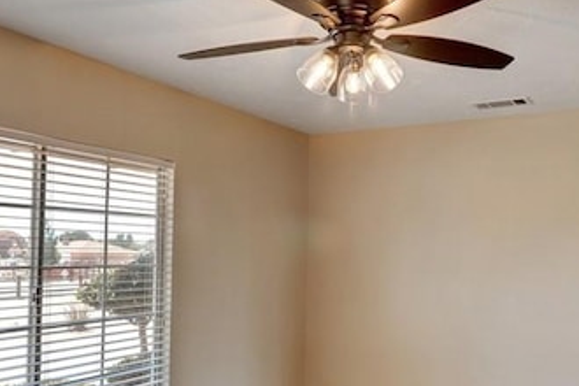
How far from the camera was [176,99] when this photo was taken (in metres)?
3.25

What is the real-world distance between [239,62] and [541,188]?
2025 mm

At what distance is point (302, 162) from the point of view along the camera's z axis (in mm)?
4252

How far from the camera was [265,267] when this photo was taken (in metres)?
3.84

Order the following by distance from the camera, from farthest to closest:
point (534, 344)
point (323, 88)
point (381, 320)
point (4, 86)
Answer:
point (381, 320) → point (534, 344) → point (4, 86) → point (323, 88)

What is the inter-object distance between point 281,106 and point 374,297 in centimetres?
153

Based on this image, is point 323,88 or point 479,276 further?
point 479,276

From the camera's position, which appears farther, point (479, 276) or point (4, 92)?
point (479, 276)

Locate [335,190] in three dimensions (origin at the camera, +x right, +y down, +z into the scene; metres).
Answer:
(0.37, -0.01, 4.17)

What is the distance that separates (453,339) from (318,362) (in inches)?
43.7

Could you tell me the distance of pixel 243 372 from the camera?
141 inches

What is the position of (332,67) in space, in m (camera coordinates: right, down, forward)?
(0.14, -0.39, 1.76)

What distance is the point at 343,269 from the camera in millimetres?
4080

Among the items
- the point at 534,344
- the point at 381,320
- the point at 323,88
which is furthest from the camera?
the point at 381,320

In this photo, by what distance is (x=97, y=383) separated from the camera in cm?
276

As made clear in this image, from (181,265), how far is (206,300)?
30cm

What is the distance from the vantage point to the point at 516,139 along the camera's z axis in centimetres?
344

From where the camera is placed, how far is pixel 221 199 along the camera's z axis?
351 cm

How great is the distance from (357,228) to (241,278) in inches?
38.3

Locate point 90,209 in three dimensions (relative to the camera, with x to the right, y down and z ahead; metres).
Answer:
(-0.96, 0.09, 2.80)

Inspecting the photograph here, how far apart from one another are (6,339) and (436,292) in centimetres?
254

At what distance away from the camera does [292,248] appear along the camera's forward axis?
4111 mm

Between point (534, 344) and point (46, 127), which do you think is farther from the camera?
point (534, 344)
